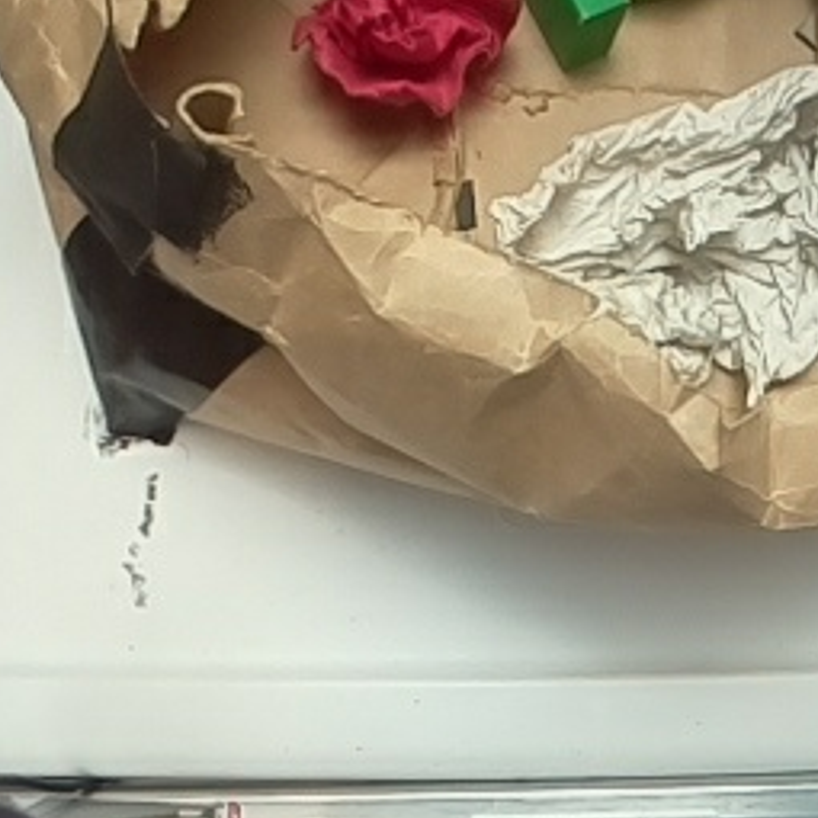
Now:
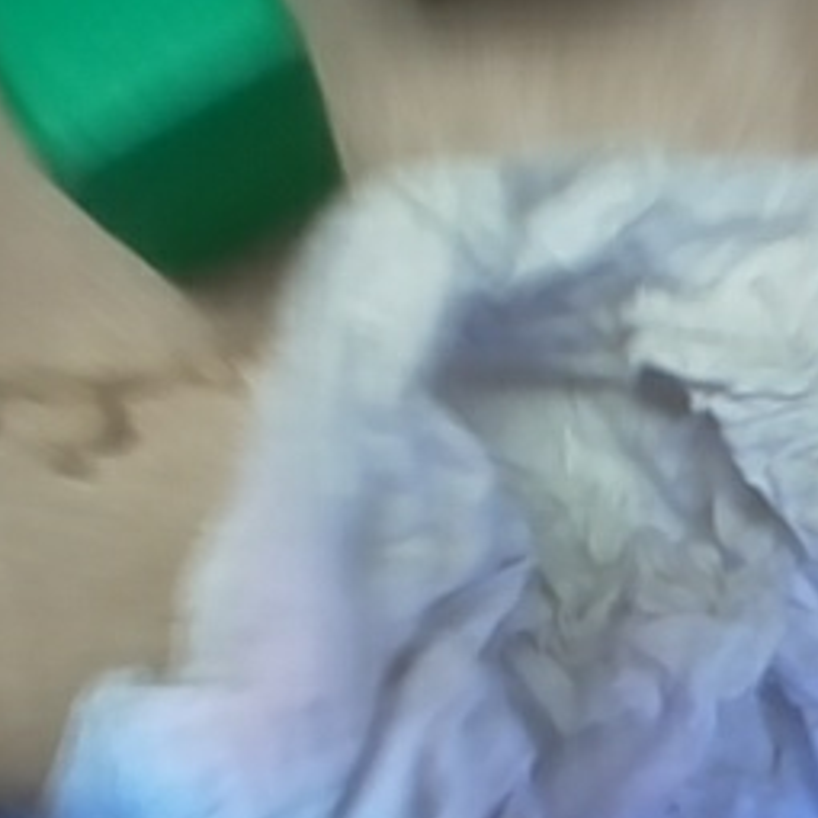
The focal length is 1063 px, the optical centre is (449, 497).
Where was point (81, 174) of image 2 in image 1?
[579, 28]
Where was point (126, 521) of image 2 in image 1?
[543, 131]
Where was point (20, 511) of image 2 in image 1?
[514, 126]
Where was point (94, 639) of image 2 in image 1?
[532, 160]
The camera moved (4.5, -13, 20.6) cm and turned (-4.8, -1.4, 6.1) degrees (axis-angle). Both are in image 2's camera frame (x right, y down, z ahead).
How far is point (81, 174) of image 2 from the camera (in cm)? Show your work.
Match in image 1: (579, 28)
Lens distortion: small
With the camera's turn undone = (579, 28) rotated by (4.8, 1.4, -6.1) degrees = (554, -97)
Parallax in x = 554 − 81 = 473 px
Pixels from centre = 554 − 449 = 105 px
Depth = (focal length × move right − pixels from centre × move ahead) ÷ parallax = (1063 × 4.5 − 105 × 20.6) ÷ 473 = (4783.5 − 2163) ÷ 473 = 2620.5 ÷ 473 = 5.5 cm
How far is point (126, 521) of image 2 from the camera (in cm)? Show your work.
Match in image 1: (543, 131)
Lens distortion: small
With the camera's turn undone = (543, 131) rotated by (4.8, 1.4, -6.1) degrees = (527, 18)
Parallax in y = 18 − 521 = -503 px
Pixels from centre = 18 − 497 = -479 px
Depth = (focal length × move down − pixels from centre × move ahead) ÷ parallax = (1063 × (-13) − (-479) × 20.6) ÷ (-503) = (-13819 − (-9867.4)) ÷ (-503) = -3951.6 ÷ (-503) = 7.9 cm
